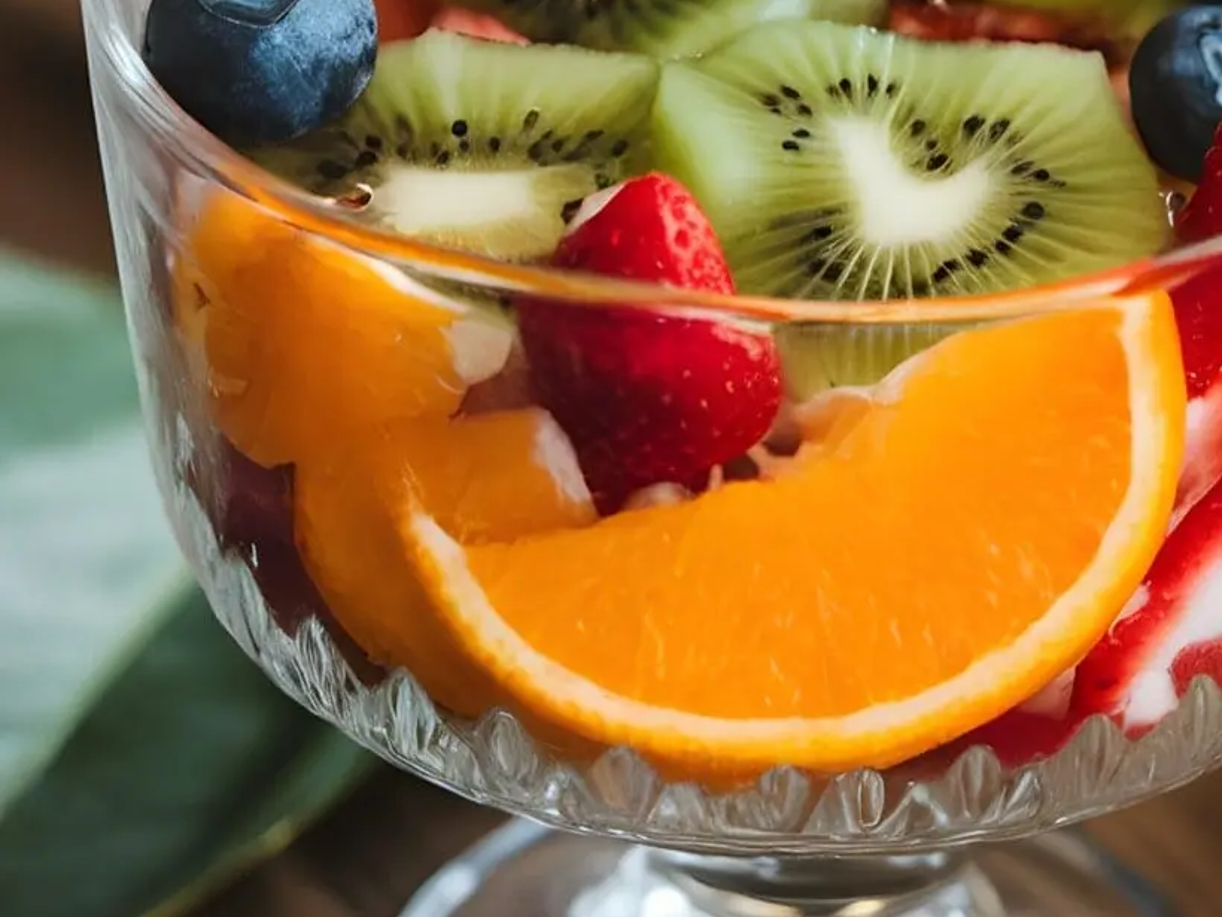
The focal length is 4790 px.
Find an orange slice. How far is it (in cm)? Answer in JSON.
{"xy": [850, 564], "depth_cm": 32.1}
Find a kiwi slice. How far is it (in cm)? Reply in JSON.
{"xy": [905, 175], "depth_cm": 34.5}
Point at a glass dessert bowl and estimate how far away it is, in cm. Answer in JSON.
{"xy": [865, 489], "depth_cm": 32.0}
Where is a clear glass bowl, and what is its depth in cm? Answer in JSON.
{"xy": [911, 892], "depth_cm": 39.1}
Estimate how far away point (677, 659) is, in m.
0.324
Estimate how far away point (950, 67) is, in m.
0.350
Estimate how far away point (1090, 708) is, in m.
0.335
